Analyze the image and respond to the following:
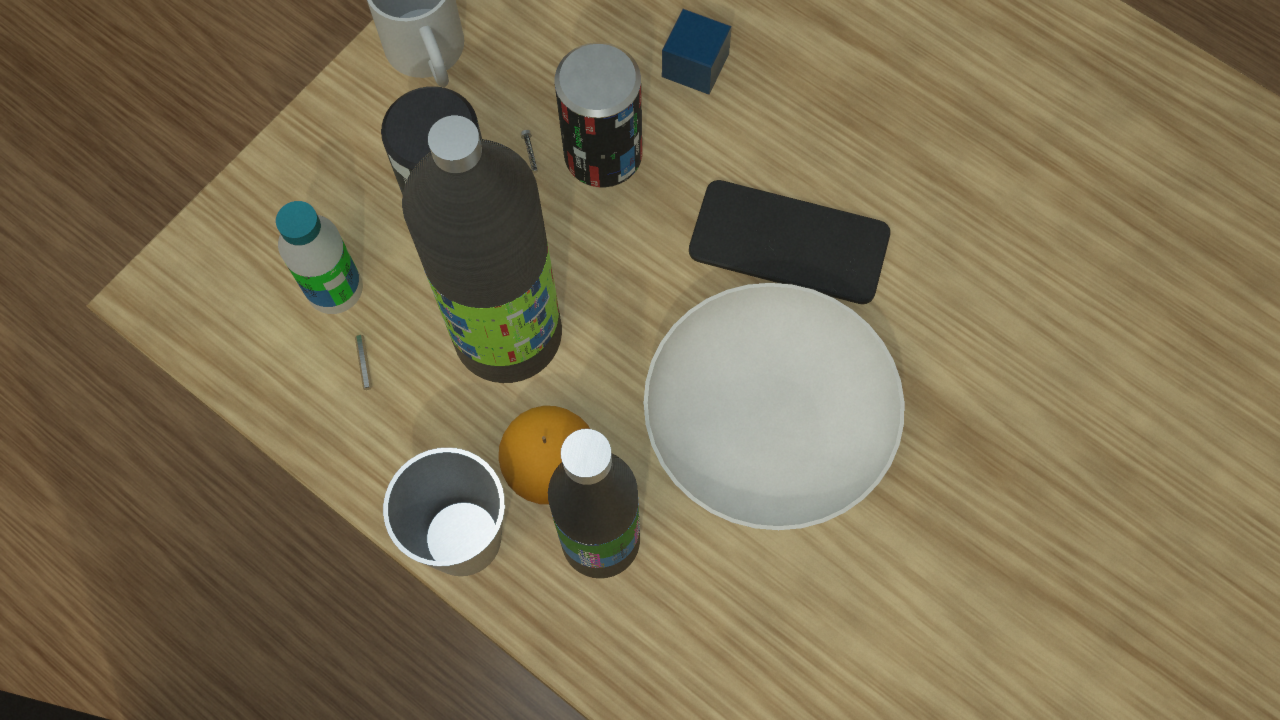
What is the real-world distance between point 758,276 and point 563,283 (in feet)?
0.519

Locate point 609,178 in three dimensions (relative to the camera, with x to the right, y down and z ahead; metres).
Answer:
(-0.025, -0.149, 1.120)

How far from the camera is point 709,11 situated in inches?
47.17

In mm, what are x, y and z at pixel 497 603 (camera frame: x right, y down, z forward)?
(-106, 182, 1019)

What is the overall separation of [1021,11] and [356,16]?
4.206ft

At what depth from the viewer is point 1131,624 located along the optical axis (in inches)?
39.71

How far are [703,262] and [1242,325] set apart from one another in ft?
1.421

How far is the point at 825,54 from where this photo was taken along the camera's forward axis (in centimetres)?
118.2

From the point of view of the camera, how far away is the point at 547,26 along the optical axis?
1.195 metres

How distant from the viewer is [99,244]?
80.42 inches

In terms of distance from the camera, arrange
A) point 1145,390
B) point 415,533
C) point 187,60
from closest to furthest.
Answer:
point 415,533
point 1145,390
point 187,60

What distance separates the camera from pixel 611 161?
109.4cm

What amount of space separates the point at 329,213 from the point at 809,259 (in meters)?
0.398

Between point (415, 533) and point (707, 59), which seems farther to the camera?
point (707, 59)

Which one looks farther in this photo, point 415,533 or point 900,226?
point 900,226

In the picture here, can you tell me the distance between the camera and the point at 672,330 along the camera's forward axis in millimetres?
1039

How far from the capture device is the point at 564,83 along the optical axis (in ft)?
3.391
